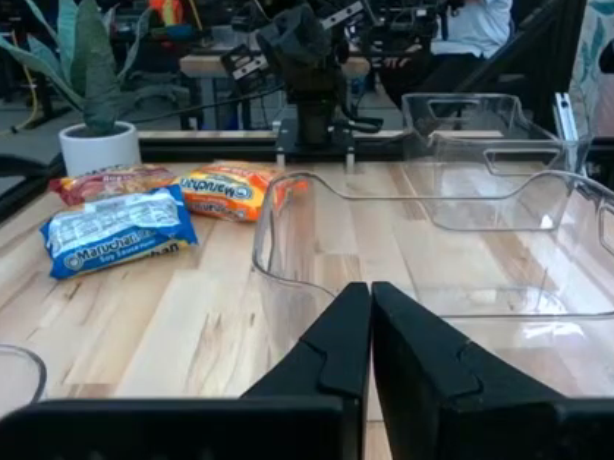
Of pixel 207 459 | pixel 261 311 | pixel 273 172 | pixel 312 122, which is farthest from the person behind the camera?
pixel 312 122

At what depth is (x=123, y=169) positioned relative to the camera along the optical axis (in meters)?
0.635

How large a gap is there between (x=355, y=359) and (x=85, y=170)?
2.213 feet

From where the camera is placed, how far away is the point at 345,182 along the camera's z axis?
695mm

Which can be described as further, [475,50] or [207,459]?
[475,50]

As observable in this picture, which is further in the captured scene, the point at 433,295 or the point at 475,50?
the point at 475,50

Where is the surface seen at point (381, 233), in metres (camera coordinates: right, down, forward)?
(0.087, 0.004, 0.546)

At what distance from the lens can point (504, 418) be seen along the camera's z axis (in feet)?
0.145

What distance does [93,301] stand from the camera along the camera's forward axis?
0.434 meters

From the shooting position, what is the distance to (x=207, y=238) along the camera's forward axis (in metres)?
0.540

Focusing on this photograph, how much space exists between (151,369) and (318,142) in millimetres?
490

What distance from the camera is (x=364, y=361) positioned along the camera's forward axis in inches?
2.70

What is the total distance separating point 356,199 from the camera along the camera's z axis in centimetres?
63.4

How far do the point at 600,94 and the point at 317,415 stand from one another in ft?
12.673

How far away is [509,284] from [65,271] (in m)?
0.419

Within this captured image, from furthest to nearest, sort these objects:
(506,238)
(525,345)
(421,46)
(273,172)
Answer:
1. (421,46)
2. (273,172)
3. (506,238)
4. (525,345)

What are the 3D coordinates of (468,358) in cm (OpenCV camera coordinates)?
(2.3, 1.9, 6.8)

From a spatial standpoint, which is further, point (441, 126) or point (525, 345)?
point (441, 126)

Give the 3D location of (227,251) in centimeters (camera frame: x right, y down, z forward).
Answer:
(-8.4, 2.3, 51.5)

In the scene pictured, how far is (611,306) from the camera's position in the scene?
412 millimetres

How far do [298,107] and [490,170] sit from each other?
308 mm

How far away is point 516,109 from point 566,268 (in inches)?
13.82

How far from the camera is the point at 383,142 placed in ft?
2.574
